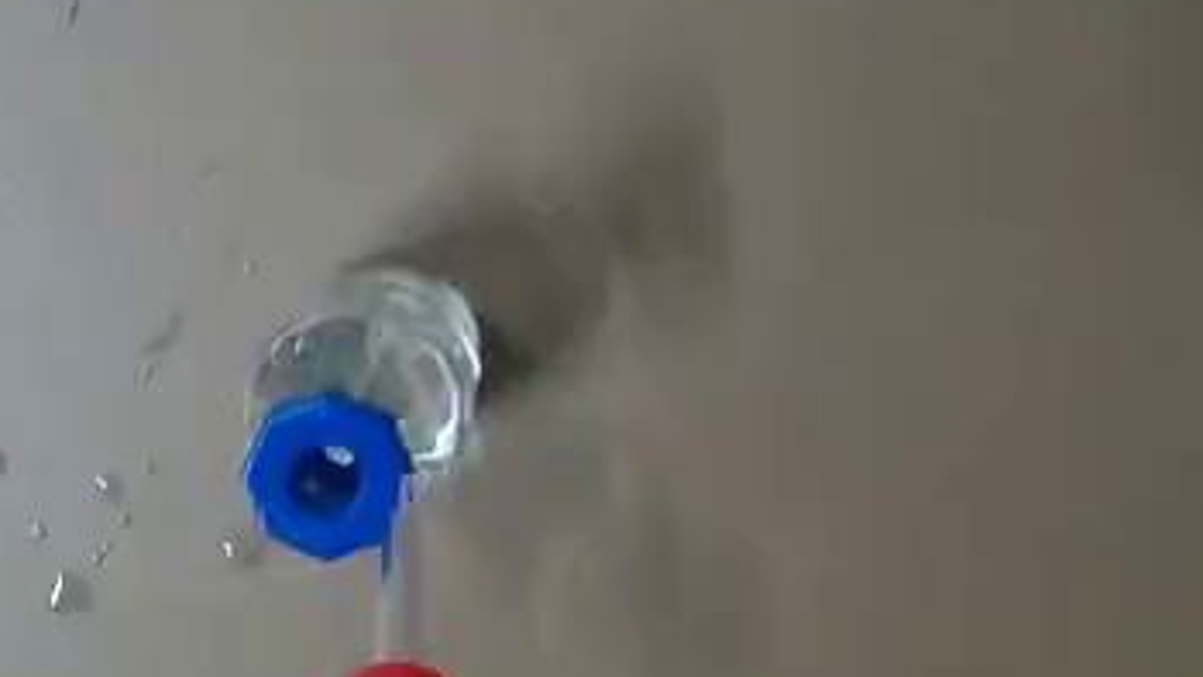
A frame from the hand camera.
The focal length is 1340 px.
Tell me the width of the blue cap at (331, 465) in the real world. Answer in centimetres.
3.4 cm
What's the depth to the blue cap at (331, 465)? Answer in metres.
0.294 m
